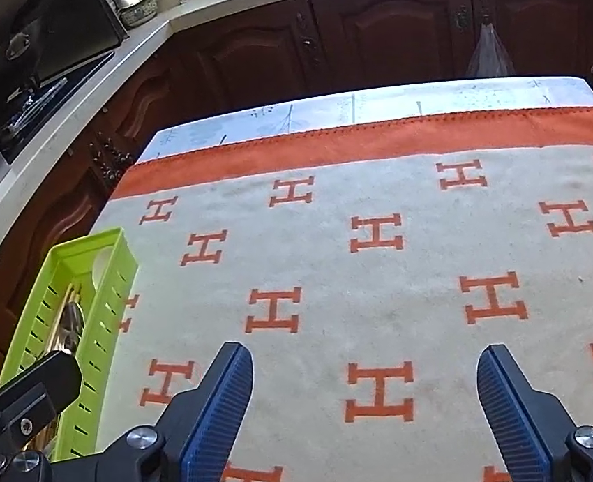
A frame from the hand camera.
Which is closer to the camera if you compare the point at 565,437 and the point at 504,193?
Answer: the point at 565,437
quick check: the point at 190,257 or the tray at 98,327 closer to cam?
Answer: the tray at 98,327
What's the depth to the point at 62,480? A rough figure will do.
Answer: around 7cm
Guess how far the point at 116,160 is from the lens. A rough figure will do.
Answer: around 76cm
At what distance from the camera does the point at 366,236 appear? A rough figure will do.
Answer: around 37cm
